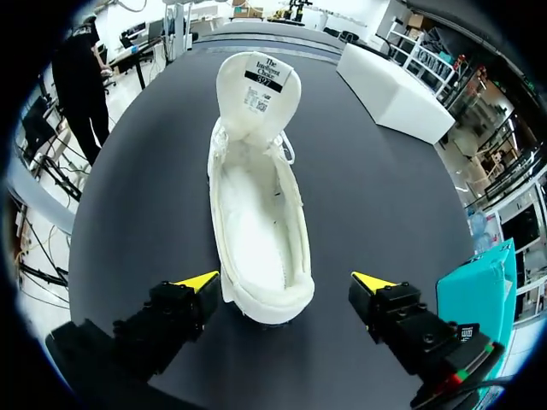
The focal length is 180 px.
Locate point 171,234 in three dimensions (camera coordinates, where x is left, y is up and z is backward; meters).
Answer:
(0.148, -0.031, -0.196)

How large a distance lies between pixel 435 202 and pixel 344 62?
0.569 metres

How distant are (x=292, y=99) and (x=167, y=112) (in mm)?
337

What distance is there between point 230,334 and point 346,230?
8.12 inches

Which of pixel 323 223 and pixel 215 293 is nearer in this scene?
pixel 215 293

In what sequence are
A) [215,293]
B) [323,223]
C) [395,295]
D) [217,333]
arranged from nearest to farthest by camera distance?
[395,295] < [215,293] < [217,333] < [323,223]

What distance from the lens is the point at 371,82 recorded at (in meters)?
0.368

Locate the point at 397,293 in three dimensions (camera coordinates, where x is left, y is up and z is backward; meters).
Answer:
(-0.051, -0.038, -0.064)

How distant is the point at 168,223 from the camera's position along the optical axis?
0.201m

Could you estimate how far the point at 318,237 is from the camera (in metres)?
0.234

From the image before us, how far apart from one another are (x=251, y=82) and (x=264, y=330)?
0.251 metres

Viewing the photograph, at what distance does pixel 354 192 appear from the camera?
27.7 centimetres

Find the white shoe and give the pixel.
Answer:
(257, 206)

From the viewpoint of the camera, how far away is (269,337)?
0.558 feet

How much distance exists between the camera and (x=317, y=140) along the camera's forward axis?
0.313m

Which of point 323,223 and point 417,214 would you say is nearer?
point 323,223

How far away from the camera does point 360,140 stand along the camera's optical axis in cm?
34.4

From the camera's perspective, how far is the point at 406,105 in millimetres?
321
